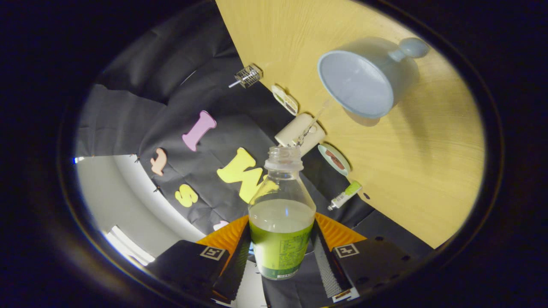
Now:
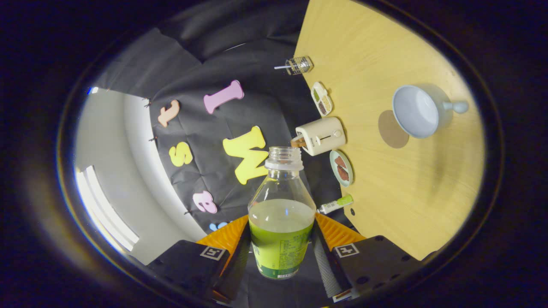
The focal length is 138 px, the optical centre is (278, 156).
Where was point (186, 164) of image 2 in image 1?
[194, 202]
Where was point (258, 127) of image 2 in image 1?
[243, 148]
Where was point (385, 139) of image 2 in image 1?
[357, 119]
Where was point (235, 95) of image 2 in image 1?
[209, 125]
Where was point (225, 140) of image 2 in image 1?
[218, 170]
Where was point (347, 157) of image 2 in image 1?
[334, 147]
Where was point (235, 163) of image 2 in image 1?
[236, 188]
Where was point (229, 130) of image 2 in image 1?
[218, 160]
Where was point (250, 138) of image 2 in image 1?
[240, 160]
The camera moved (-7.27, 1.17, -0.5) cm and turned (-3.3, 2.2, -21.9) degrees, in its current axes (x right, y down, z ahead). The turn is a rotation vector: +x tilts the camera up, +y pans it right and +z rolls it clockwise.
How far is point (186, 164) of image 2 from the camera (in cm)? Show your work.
Same point in image 1: (194, 202)
Lens distortion: too large to triangulate
Depth by eye ≈ 77.1 cm
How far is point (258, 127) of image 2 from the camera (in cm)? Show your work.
Same point in image 1: (243, 148)
Lens distortion: small
Corrected for the turn = (243, 148) rotated by (3.3, -2.2, 21.9) degrees = (244, 126)
Shift in x = 244 - 258 = -14 px
Pixels from centre = 244 - 278 = -34 px
Depth = (focal length * move right - pixels from centre * move ahead) / shift = (138 * (-7.27) - (-34) * (-0.5)) / (-14) = (-1003.26 - 17) / (-14) = -1020.26 / (-14) = 72.9 cm
